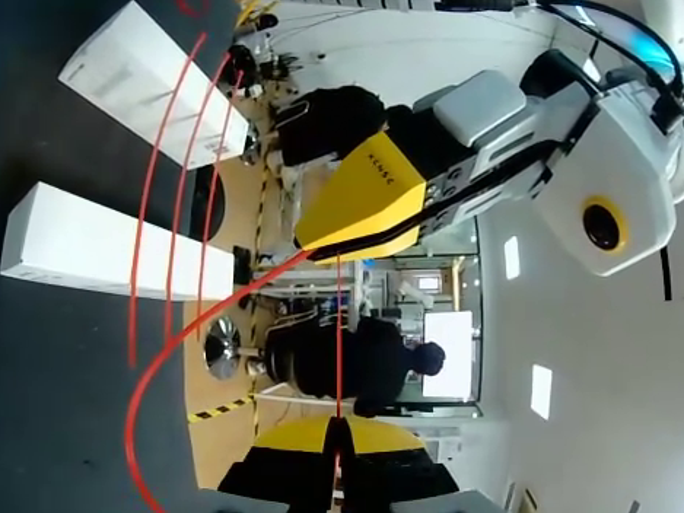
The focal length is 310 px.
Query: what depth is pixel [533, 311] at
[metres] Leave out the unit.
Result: 3.26
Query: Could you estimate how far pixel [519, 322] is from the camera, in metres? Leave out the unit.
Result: 3.68
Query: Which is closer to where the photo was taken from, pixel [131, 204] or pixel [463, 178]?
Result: pixel [463, 178]
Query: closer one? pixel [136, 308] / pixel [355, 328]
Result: pixel [136, 308]
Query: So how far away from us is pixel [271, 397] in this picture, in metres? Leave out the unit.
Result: 1.82
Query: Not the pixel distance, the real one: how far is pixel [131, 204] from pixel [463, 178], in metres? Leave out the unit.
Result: 0.39
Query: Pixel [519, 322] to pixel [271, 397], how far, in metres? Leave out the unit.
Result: 3.47
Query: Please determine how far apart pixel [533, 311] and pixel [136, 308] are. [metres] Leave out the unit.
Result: 3.99
